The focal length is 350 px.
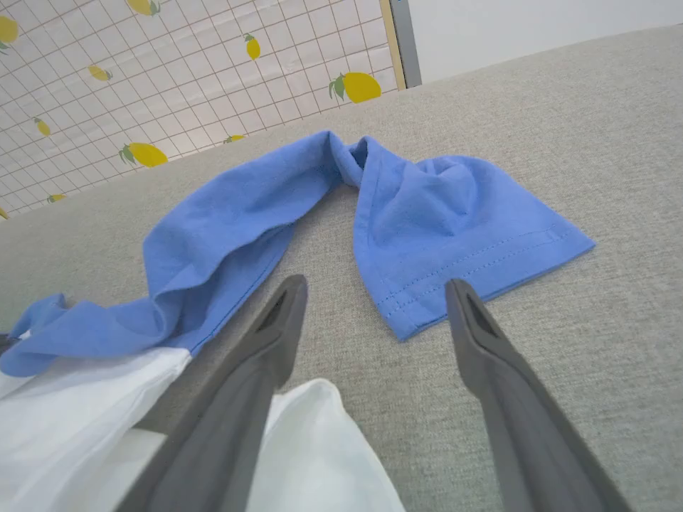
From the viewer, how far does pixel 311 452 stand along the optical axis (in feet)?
0.387

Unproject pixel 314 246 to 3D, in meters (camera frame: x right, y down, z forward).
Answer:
(-0.014, -0.005, 0.200)

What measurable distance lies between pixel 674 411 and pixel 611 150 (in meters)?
0.153

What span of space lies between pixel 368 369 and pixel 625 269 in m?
0.118

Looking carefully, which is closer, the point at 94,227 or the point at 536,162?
the point at 536,162

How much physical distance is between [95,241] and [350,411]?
27.3cm

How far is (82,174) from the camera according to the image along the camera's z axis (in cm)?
97.7

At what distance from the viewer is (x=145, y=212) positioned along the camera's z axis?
0.309m

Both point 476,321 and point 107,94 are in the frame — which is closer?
point 476,321

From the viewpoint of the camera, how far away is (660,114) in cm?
20.6

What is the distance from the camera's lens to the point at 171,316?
163 mm

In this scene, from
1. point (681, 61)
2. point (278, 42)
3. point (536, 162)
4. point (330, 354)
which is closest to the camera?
point (330, 354)

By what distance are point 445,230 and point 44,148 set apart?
1.136 meters

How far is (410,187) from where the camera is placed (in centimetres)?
17.2

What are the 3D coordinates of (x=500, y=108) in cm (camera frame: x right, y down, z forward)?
(12.0, -11.1, 25.7)

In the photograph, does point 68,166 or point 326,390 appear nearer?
point 326,390

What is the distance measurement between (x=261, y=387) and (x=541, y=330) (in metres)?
0.114

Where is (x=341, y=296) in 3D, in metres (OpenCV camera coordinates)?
(0.001, 0.019, 0.170)

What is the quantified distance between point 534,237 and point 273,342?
13.3 cm

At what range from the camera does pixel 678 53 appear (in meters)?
0.255

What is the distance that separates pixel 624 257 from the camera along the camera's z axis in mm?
145

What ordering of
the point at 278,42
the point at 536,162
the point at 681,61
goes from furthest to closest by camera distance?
the point at 278,42 → the point at 681,61 → the point at 536,162

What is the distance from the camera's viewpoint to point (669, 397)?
106 millimetres
